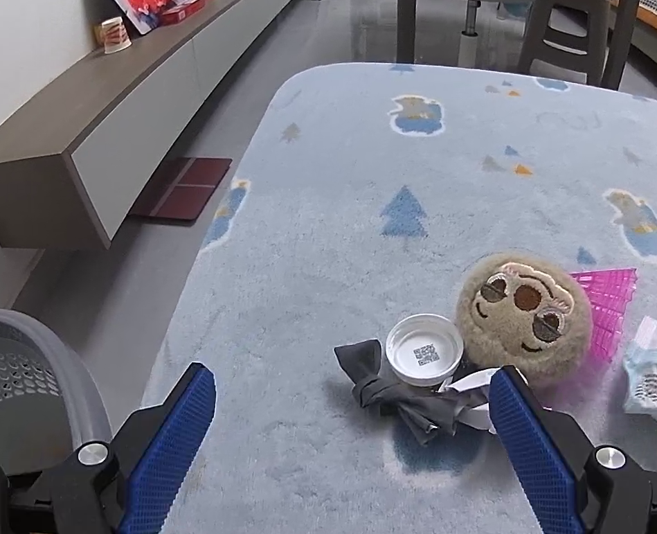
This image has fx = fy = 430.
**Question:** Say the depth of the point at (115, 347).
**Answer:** Depth: 75.7 centimetres.

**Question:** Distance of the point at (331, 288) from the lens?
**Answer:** About 26.0 centimetres from the camera.

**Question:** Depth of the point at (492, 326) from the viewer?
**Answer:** 19.2 centimetres.

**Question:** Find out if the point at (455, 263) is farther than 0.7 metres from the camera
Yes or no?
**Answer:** no

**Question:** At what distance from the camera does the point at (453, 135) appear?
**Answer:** 37.3 centimetres.

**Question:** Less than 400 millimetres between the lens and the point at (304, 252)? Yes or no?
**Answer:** yes

